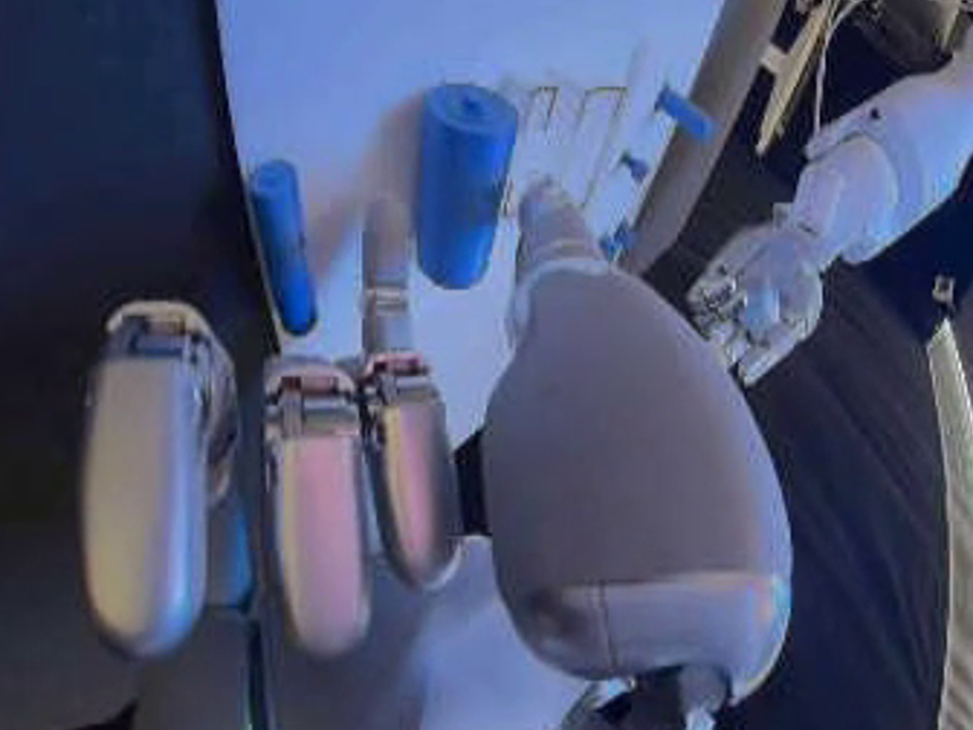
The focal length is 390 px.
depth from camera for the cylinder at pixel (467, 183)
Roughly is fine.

approximately 13 centimetres

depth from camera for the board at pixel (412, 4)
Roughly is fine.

approximately 11 centimetres

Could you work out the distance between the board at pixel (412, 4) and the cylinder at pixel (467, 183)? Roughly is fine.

approximately 5 centimetres

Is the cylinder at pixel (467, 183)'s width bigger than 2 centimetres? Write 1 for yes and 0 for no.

1

